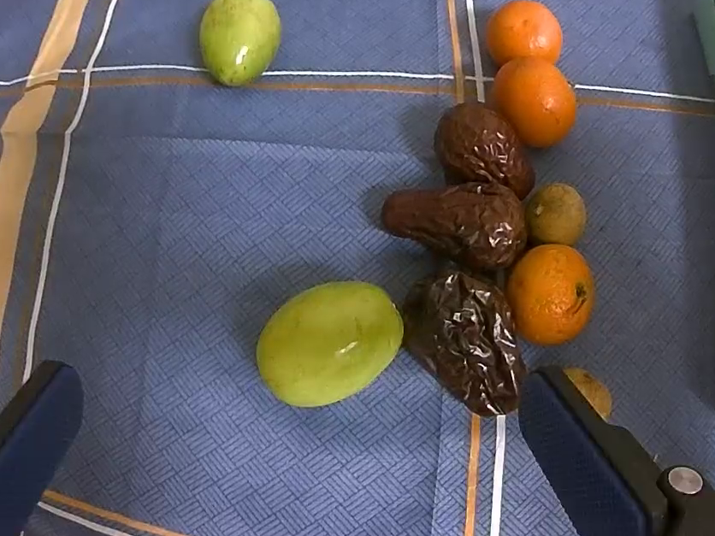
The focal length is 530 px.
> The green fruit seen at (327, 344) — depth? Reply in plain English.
Roughly 16 centimeters from the viewpoint.
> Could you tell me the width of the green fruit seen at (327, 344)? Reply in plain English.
Around 5 centimeters across.
